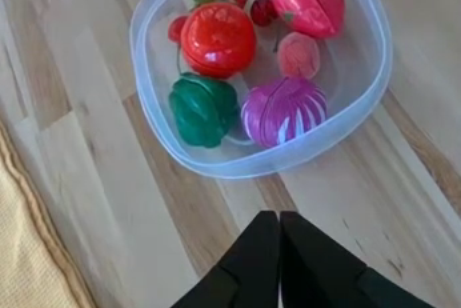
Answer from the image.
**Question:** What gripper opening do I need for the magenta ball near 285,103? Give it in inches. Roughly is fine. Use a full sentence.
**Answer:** For the magenta ball near 285,103, the width is 2 inches.

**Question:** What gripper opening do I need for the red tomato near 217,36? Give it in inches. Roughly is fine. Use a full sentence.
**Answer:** For the red tomato near 217,36, the width is 2 inches.

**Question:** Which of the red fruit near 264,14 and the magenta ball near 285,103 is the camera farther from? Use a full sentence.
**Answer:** Checking the red fruit near 264,14 against the magenta ball near 285,103, the farther from the camera turns out to be the red fruit.

